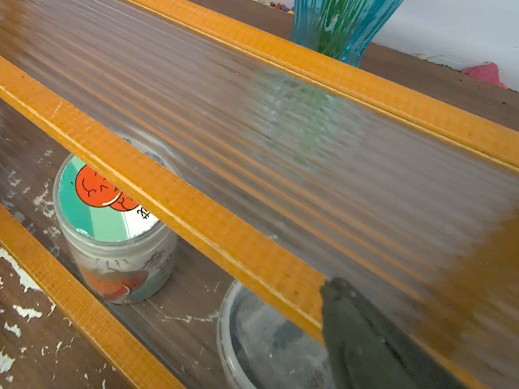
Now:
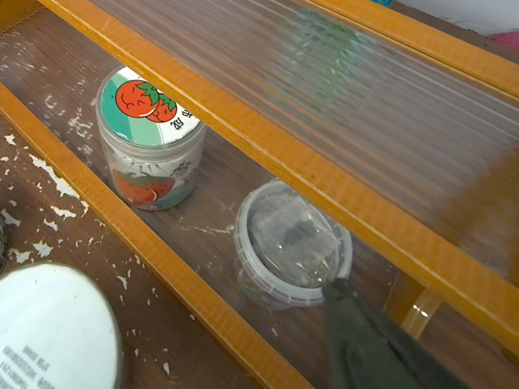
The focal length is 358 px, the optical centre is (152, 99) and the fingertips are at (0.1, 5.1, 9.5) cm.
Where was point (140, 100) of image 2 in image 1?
[102, 185]
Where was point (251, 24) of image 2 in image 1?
[217, 95]
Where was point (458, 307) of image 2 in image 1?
out of view
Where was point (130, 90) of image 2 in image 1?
[91, 174]
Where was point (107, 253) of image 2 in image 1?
[77, 361]
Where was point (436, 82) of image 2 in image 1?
[418, 148]
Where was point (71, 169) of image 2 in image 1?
[34, 261]
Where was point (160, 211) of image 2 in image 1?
[136, 304]
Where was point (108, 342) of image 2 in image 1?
out of view
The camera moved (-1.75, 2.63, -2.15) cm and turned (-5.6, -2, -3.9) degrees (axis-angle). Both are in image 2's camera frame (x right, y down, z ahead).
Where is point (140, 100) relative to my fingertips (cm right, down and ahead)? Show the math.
In image 1: (102, 185)
Lens distortion: small, but non-square pixels can throw off triangulation
Depth by eye ≈ 25.7 cm
Right of the camera = (x − centre x) × depth ÷ focal length = (140 − 152) × 25.7 ÷ 358 = -0.9 cm
Down from the camera = (y − centre y) × depth ÷ focal length = (100 − 99) × 25.7 ÷ 358 = 0.1 cm
From the fingertips = (right, down, depth) − fingertips = (-0.9, 0.1, 25.7) − (0.1, 5.1, 9.5) = (-1.0, -5.0, 16.2) cm
Between the fingers? no
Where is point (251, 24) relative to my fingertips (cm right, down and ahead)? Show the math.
In image 1: (217, 95)
Lens distortion: small, but non-square pixels can throw off triangulation
Depth by eye ≈ 23.2 cm
Right of the camera ≈ 6.5 cm
Down from the camera ≈ -4.6 cm
From the fingertips = (right, down, depth) − fingertips = (6.5, -4.6, 23.2) − (0.1, 5.1, 9.5) = (6.4, -9.7, 13.7) cm
Between the fingers? no
